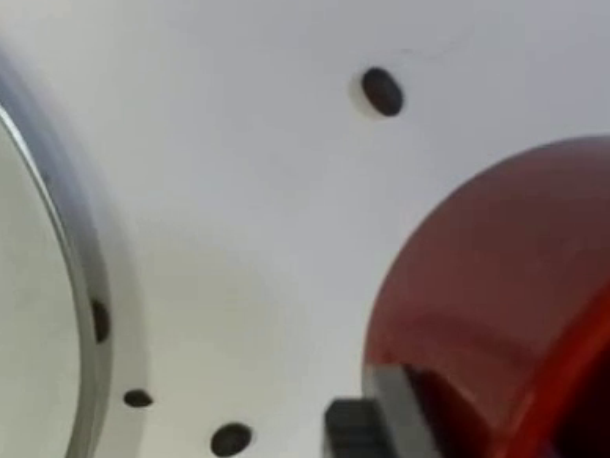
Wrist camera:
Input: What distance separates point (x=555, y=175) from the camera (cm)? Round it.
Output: About 17 cm.
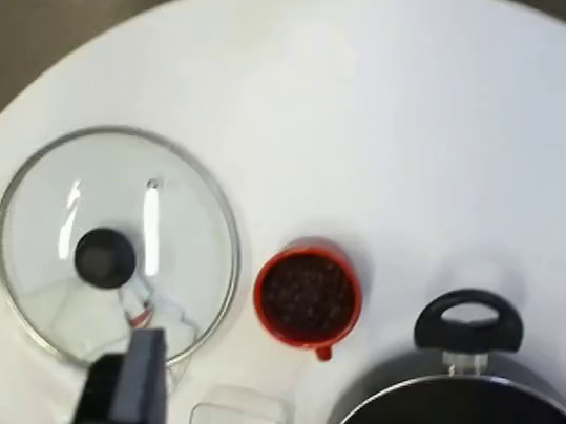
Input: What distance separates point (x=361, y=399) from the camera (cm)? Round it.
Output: About 70 cm.
